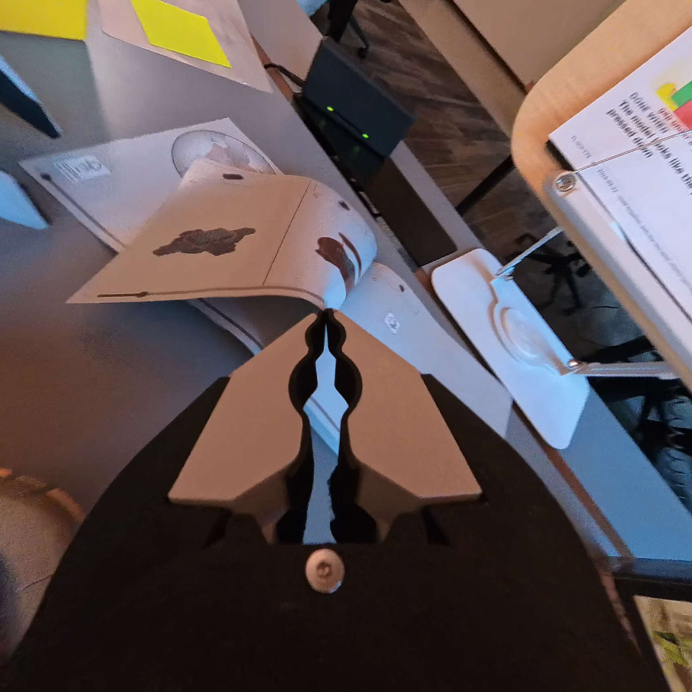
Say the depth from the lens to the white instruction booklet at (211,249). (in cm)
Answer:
18.2cm
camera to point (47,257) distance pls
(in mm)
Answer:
169mm
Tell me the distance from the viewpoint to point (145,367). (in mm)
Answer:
172mm
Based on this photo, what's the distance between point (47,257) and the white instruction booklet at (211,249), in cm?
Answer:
8.6cm
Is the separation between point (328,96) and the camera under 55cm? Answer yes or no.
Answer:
Yes
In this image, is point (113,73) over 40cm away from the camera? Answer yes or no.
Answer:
No
